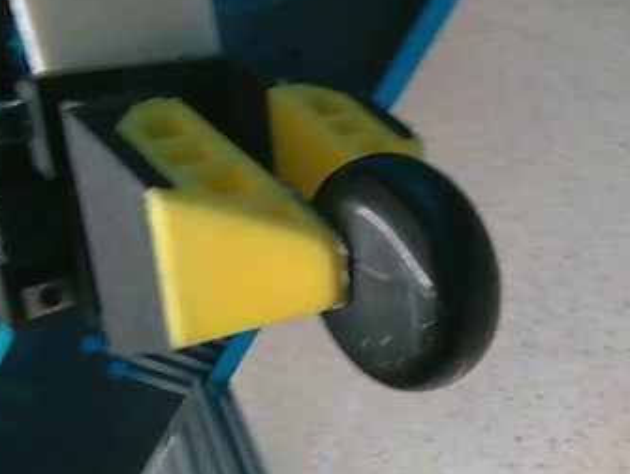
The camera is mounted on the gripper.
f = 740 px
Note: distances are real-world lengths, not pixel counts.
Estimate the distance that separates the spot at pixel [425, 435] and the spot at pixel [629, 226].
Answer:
Approximately 19.8 cm.
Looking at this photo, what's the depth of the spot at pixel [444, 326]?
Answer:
The camera is 13.1 cm from the spot at pixel [444, 326].
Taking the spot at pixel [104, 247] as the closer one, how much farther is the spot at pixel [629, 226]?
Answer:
About 25.2 cm.
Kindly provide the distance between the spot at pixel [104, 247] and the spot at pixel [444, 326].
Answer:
Straight line: 8.2 cm.
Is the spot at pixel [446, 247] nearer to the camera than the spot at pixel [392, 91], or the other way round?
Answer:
That's the spot at pixel [446, 247].
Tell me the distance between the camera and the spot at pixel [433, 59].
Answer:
I'd say 71.9 cm.
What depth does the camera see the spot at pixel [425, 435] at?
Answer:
About 50.0 cm from the camera.
